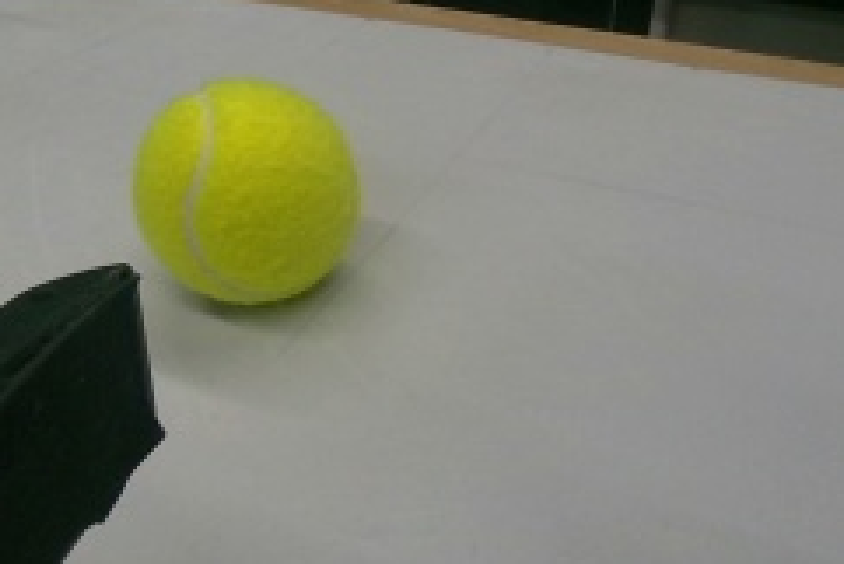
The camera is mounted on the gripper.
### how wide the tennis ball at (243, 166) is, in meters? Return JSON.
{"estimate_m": 0.061}

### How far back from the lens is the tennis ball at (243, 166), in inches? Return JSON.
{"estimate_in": 7.9}

